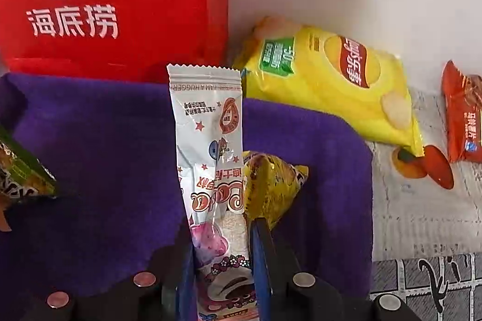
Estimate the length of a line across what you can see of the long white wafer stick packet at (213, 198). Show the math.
True size ≈ 2.2 cm
Edges: (184, 201), (243, 196)
Apparent size = √((243 − 184)² + (201 − 196)²) = 59 px
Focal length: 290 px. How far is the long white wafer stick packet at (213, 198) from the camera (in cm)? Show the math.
Depth = focal length × true size ÷ apparent size = 290 × 2.2 ÷ 59 = 10.8 cm
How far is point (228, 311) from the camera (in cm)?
11.5
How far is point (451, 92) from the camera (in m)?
0.243
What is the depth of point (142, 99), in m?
0.214
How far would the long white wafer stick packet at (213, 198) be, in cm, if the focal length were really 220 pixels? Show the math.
Depth = focal length × true size ÷ apparent size = 220 × 2.2 ÷ 59 = 8.2 cm
